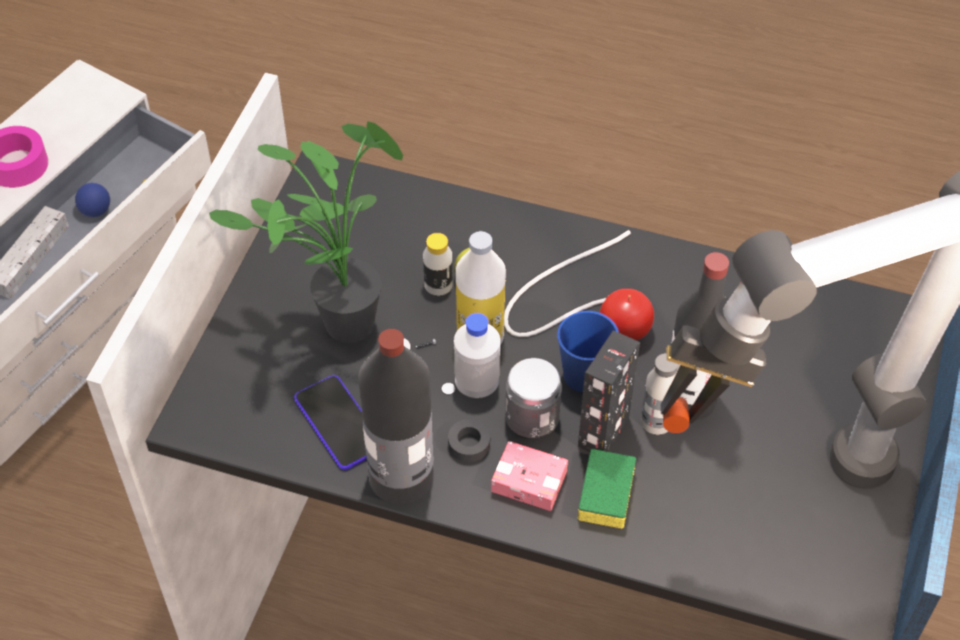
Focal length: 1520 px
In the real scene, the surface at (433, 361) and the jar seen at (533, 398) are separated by 21 centimetres, point to point.
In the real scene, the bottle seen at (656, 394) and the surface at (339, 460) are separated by 44 centimetres, point to point.
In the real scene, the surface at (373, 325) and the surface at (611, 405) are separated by 41 centimetres, point to point.
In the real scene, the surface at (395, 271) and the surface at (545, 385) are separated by 36 centimetres, point to point.
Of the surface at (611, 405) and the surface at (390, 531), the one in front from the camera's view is the surface at (611, 405).
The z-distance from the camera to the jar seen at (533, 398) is 202 centimetres.
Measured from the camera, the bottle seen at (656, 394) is 202 centimetres away.
